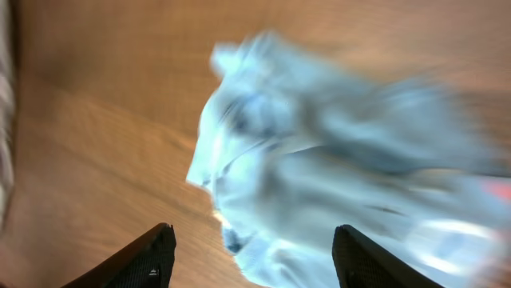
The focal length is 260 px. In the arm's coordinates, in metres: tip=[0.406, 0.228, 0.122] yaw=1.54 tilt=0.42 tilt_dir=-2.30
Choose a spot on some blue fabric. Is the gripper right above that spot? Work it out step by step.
Blue fabric: at (330, 150)
Going straight down, the gripper lands at: (303, 162)
Gap right in the image ~ 0.021 m
Gap up in the image ~ 0.011 m
Image right, in the arm's axes = (cos(yaw), sin(yaw)) = (cos(1.54), sin(1.54)) = (0.031, 1.000)
Image up, in the arm's axes = (-sin(yaw), cos(yaw)) = (-1.000, 0.031)
Move = gap right * image right + gap up * image up = 0.021 * (0.031, 1.000) + 0.011 * (-1.000, 0.031) = (-0.010, 0.021) m
Goal = tip + move = (0.406, 0.228) + (-0.010, 0.021) = (0.396, 0.249) m
Distance to move = sqrt((-0.010)**2 + 0.021**2) = 0.023 m
Lined up (within 0.02 m)? 0.023 >= 0.02, so no
